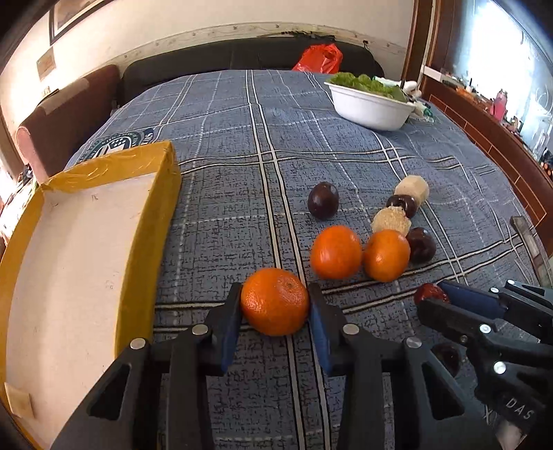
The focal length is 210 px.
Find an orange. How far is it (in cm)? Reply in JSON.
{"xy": [273, 297], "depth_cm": 10.0}
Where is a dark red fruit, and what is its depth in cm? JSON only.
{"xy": [323, 202], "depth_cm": 15.8}
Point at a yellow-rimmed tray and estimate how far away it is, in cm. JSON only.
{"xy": [104, 250], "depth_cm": 14.1}
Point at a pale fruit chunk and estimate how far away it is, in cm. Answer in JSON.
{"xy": [413, 185], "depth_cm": 16.7}
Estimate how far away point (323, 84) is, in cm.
40.6
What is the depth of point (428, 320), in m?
0.097
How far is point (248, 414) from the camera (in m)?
0.086
